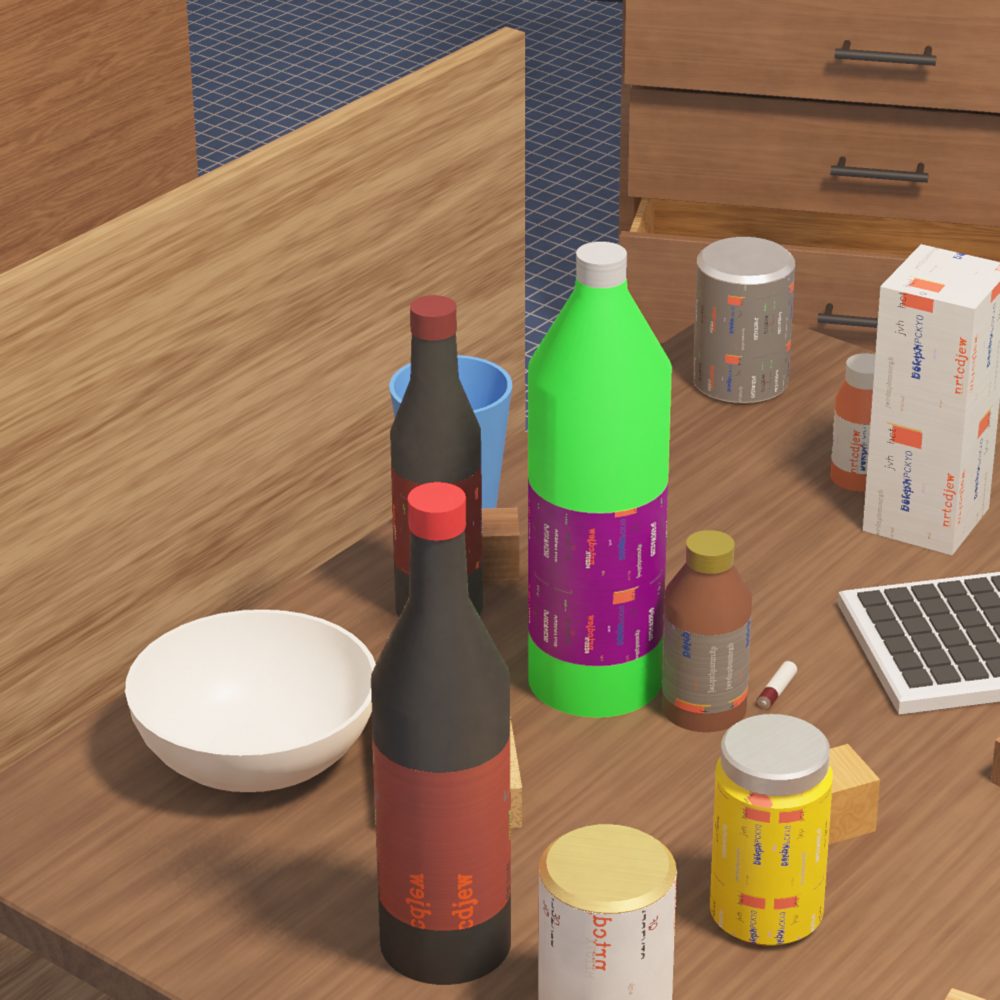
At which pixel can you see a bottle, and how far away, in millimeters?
[435,439], 1844 millimeters

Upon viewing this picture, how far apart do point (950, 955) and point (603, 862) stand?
23.6cm

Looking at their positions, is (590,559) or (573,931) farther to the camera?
(590,559)

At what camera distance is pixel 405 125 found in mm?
2266

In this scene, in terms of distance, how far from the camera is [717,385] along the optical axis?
2171 millimetres

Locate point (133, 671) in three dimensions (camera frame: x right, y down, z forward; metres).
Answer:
(-0.229, 0.107, 1.779)

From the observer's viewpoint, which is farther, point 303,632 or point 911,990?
point 303,632

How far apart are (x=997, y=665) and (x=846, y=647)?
10.5 centimetres

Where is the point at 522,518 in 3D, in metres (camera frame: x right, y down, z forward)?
(0.016, 0.013, 2.039)

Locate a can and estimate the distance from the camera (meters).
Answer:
(743, 320), 2.135 meters

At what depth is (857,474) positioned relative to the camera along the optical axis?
6.763 feet

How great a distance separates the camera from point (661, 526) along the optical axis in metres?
1.786

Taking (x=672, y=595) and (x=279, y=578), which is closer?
(x=672, y=595)

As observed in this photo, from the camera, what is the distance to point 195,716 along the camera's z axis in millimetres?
1818

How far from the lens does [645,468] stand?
1746 mm

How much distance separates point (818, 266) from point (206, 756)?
5.251 feet

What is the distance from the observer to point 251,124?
419.7 cm

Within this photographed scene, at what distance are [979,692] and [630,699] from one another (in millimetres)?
225

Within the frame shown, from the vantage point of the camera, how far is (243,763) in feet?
5.604
